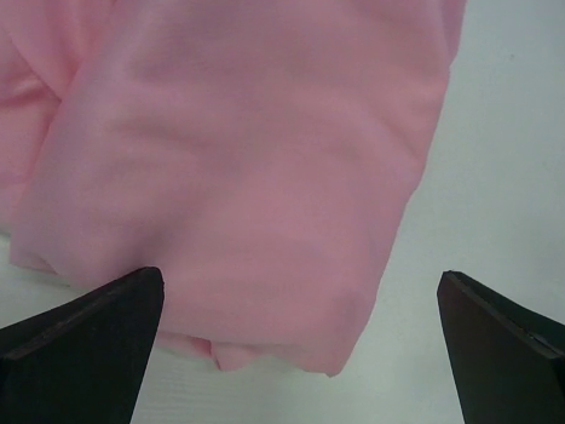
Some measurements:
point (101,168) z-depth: 5.6in.
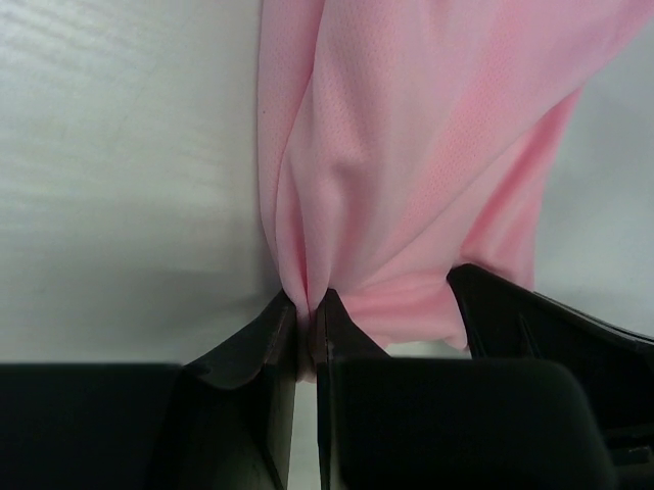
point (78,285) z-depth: 4.6in.
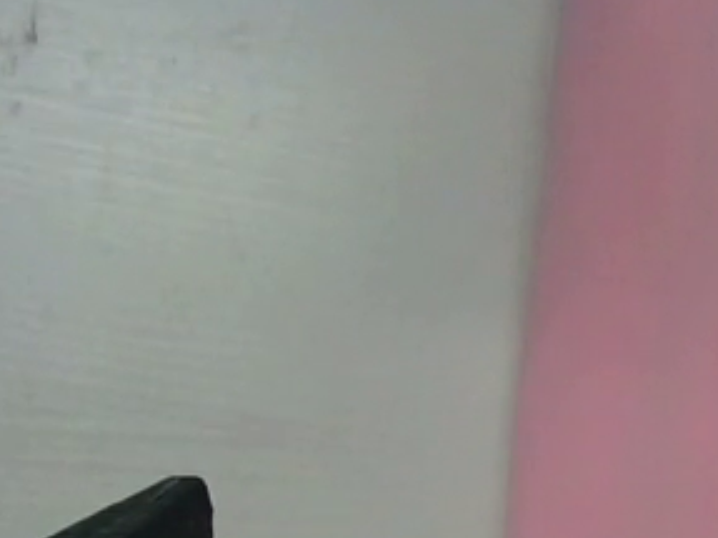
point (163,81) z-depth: 12.7in.
